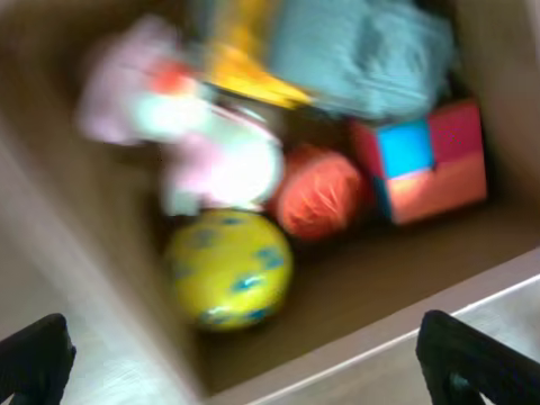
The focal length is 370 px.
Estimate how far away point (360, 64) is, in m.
0.145
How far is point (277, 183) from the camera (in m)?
0.203
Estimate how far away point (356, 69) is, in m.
0.146
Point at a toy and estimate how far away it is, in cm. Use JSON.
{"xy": [421, 155], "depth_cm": 18.2}
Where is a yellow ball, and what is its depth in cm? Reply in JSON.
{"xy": [228, 252], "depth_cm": 18.4}
